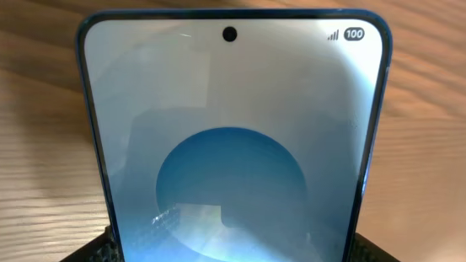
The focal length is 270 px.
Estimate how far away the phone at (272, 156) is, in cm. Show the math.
Actual size ≈ 7.7 cm
Endpoints: (97, 156), (369, 156)
Apparent size = 369 − 97 = 272 px
Depth = focal length × actual size / apparent size = 270 × 7.7 / 272 = 7.6 cm
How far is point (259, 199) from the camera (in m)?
0.083
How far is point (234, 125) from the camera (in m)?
0.075
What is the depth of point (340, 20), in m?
0.064
